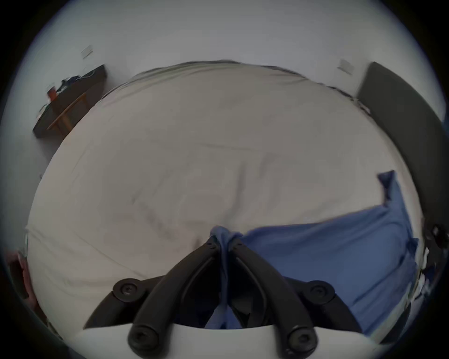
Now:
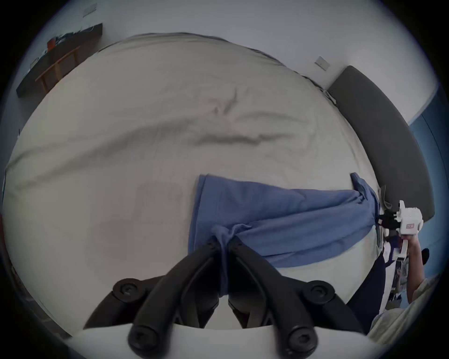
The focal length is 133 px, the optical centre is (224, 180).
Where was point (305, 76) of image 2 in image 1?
[332, 86]
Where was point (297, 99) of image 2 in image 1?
[337, 141]
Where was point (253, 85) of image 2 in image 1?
[270, 150]
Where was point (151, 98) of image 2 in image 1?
[115, 232]
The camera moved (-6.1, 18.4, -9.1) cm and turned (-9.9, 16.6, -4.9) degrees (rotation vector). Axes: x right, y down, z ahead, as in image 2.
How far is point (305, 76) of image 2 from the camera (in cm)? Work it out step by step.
Same point in image 1: (332, 86)
Lens distortion: too large to triangulate
Depth ≈ 87.1 cm
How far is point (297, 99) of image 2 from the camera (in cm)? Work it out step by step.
Same point in image 1: (337, 141)
Lens distortion: too large to triangulate
Depth ≈ 40.0 cm
